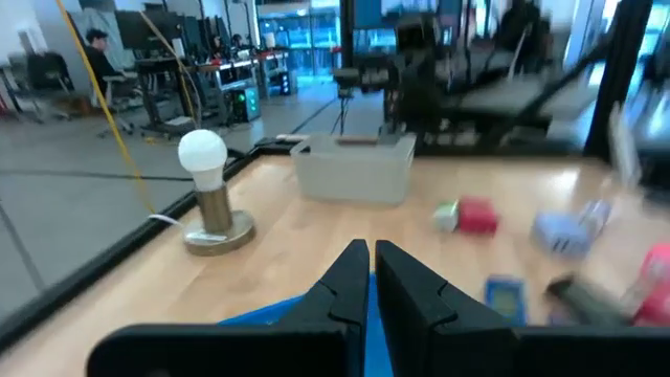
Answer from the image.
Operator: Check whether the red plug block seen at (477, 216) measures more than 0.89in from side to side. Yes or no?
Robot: yes
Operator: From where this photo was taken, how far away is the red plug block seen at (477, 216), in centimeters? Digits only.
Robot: 45.0
